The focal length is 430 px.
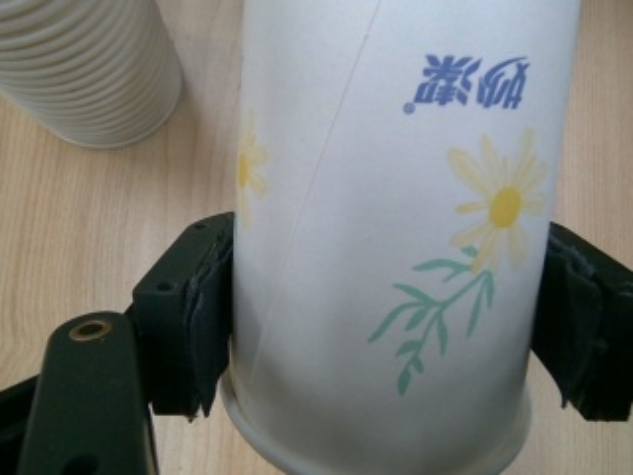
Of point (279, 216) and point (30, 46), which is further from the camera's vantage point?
point (30, 46)

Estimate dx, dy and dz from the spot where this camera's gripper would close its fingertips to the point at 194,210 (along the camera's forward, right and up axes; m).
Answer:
(0.090, -0.070, 0.019)

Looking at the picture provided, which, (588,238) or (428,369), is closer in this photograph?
(428,369)

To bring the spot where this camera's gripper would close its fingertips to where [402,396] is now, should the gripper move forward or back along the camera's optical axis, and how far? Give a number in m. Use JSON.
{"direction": "back", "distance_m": 0.046}

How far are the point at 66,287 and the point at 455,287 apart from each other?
0.187 meters

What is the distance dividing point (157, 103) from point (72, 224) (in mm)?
68

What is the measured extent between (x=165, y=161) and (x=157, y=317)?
15.8 centimetres

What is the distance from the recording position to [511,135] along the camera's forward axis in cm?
5.7

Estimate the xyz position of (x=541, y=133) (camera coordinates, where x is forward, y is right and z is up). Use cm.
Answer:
(6.0, 3.2, 1.5)

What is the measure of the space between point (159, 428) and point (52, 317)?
68 millimetres

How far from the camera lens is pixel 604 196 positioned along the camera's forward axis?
8.49 inches

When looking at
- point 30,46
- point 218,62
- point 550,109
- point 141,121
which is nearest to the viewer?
point 550,109

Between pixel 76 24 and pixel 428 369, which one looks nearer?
pixel 428 369

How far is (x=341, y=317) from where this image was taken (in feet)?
0.207

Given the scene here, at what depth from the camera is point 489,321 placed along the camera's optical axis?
0.213 feet

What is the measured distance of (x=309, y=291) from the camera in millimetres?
63

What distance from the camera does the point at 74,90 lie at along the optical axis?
0.155 meters

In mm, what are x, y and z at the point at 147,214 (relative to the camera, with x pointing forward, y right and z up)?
(201, -78, 11)

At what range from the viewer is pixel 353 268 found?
0.060m

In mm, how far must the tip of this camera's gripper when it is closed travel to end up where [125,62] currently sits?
118

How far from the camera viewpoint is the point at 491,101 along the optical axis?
2.15 inches

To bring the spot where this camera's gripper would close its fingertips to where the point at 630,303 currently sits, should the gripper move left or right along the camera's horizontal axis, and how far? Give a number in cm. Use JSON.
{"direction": "right", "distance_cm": 3.1}

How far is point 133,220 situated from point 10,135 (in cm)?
7.2

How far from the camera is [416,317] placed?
6.3 cm

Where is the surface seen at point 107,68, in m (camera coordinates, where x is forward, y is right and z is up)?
(0.153, -0.074, 0.060)

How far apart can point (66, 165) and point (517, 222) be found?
0.206m

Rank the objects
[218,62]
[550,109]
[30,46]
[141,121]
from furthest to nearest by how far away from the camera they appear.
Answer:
[218,62], [141,121], [30,46], [550,109]
